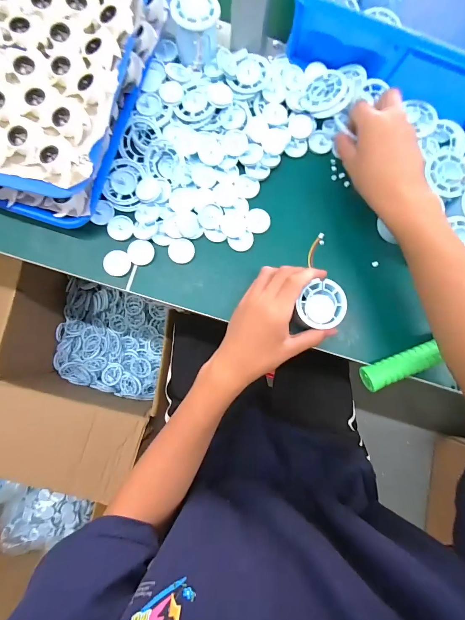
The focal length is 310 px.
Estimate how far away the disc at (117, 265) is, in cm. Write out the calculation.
Endpoints: (102, 263), (131, 263)
True size ~ 3.6 cm
Apparent size = 131 - 102 = 29 px
Distance from the camera = focal length * true size / apparent size = 310 * 3.6 / 29 = 38.5 cm
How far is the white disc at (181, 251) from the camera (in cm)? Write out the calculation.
Endpoints: (167, 252), (195, 252)
True size ~ 3.4 cm
Apparent size = 195 - 167 = 28 px
Distance from the camera = focal length * true size / apparent size = 310 * 3.4 / 28 = 37.6 cm
